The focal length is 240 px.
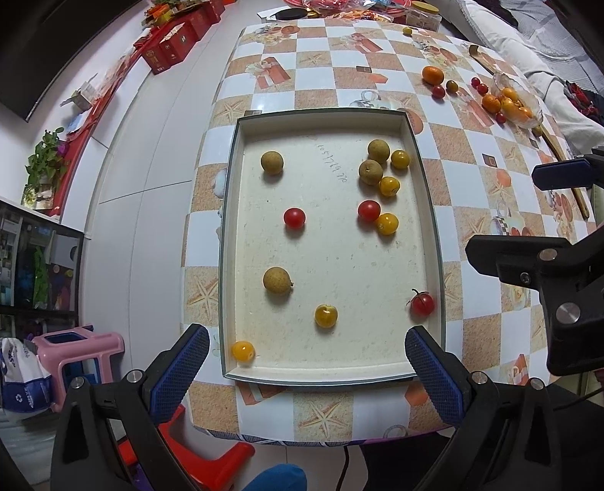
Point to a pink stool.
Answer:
(80,351)

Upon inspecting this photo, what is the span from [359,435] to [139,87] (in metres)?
2.19

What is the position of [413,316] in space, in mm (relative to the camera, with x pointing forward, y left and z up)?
(214, -114, -72)

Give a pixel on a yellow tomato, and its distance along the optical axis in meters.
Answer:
(242, 350), 0.208 meters

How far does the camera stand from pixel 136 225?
94.0 centimetres

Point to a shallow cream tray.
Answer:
(334, 376)

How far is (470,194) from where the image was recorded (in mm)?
239

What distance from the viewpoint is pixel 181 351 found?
8.1 centimetres

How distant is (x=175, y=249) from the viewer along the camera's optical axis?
0.88 metres

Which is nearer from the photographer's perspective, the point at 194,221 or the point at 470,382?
the point at 470,382

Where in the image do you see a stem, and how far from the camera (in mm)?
(415, 291), 211 mm

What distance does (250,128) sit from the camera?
10.67 inches

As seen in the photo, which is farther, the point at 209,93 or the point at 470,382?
the point at 209,93

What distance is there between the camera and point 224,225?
0.22 meters

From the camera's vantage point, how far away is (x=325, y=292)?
0.748 ft

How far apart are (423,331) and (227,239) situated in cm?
19.5

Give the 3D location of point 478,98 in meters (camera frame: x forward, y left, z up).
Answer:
(0.275, -0.317, 0.275)

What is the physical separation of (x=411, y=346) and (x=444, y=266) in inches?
6.56

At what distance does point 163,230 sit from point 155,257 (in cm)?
12.5

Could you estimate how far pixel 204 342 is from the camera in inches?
3.94

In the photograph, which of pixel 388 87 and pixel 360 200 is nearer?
pixel 360 200
